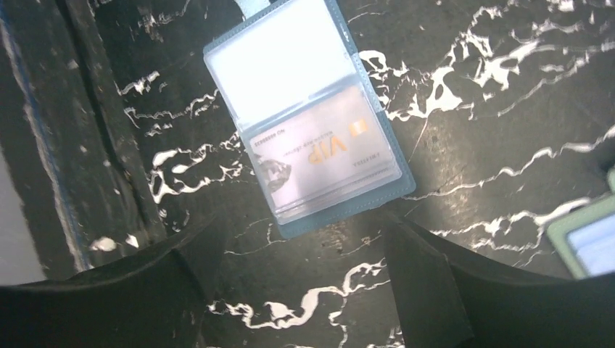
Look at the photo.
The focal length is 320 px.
(1) Tell me how wide the credit card at pixel (323, 152) is. In m, please.
Solution: 0.060 metres.
(2) From this vantage point, how far off is the credit card at pixel (323, 152) in m?
Solution: 0.215 metres.
(3) Estimate the physical length of the credit card at pixel (323, 152) from the picture. In m, please.
Solution: 0.088 metres.
